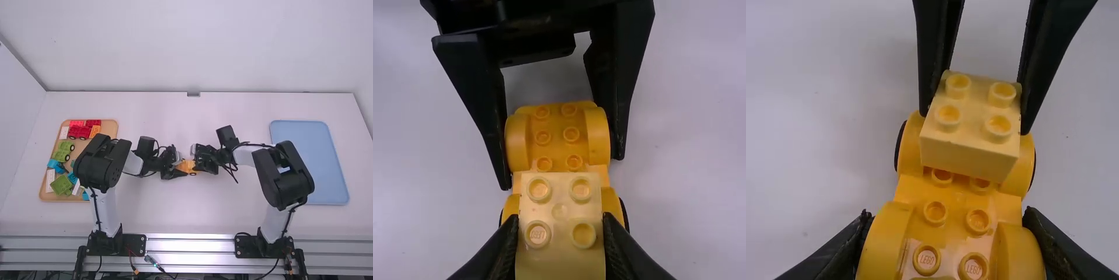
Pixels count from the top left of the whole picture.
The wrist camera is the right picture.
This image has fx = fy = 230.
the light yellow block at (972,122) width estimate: 3.3 cm
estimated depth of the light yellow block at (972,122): 8.0 cm
